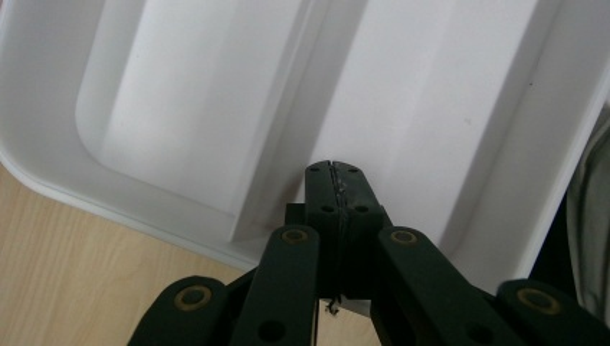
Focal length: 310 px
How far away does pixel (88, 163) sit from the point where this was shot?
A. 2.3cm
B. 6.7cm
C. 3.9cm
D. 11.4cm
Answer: D. 11.4cm
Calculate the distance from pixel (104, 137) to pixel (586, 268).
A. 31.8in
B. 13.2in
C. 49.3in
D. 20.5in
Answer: B. 13.2in
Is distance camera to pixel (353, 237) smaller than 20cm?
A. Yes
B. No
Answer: A. Yes
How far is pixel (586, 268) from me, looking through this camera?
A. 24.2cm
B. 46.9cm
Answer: A. 24.2cm
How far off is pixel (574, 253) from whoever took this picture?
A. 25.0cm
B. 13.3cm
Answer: A. 25.0cm
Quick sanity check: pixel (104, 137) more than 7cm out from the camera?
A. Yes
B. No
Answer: A. Yes
